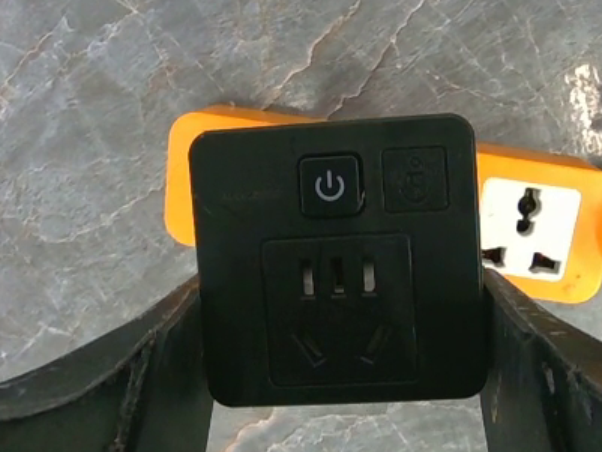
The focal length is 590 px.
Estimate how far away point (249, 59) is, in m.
0.227
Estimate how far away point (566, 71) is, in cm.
22.1
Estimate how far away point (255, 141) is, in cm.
12.1
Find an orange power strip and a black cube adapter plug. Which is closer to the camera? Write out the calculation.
Orange power strip: at (583, 195), depth ≈ 20.1 cm
Black cube adapter plug: at (340, 256), depth ≈ 12.1 cm
Depths: 12.1 < 20.1
Answer: black cube adapter plug
